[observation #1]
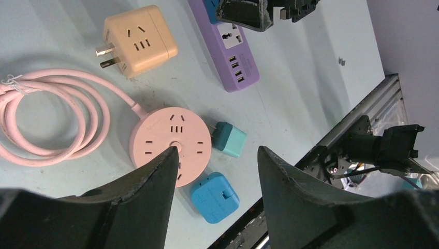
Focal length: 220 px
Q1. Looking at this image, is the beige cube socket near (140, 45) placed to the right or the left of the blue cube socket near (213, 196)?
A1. left

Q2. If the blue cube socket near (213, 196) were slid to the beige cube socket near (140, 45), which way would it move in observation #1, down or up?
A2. up

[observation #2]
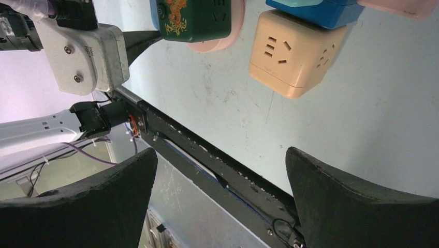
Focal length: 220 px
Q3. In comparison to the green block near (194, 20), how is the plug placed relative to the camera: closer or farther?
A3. closer

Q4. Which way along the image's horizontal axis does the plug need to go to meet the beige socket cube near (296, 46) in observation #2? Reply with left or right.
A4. left

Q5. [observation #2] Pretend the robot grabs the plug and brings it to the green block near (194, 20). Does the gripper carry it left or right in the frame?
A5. left

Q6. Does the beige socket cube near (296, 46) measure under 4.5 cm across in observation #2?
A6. no

